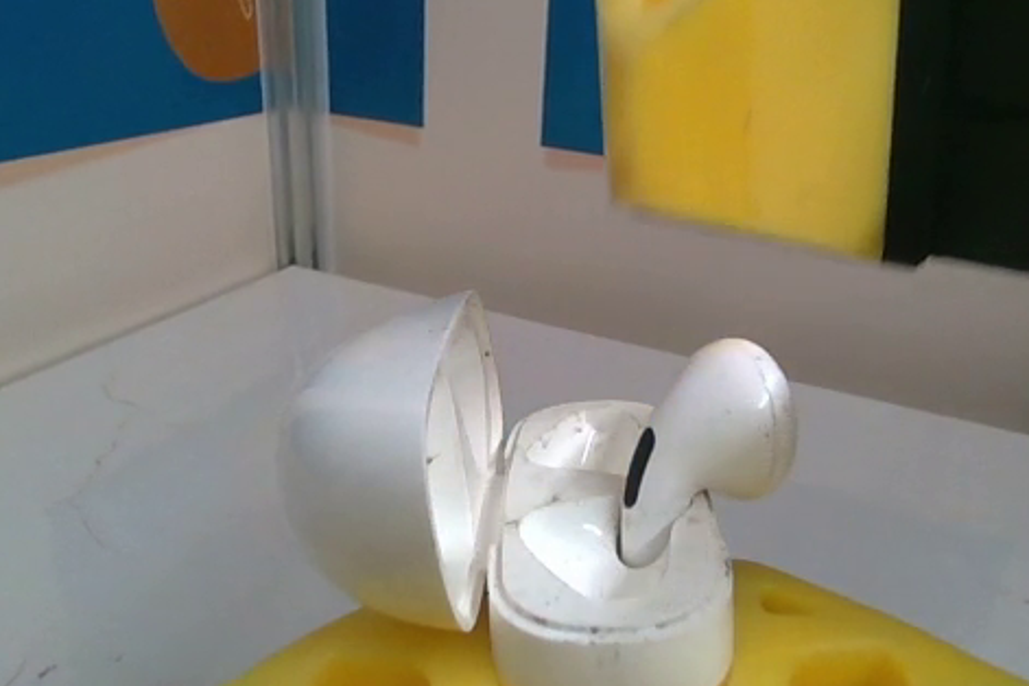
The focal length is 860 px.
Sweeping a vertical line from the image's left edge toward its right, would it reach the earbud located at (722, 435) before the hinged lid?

No

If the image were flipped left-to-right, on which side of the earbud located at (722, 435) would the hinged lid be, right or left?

Right

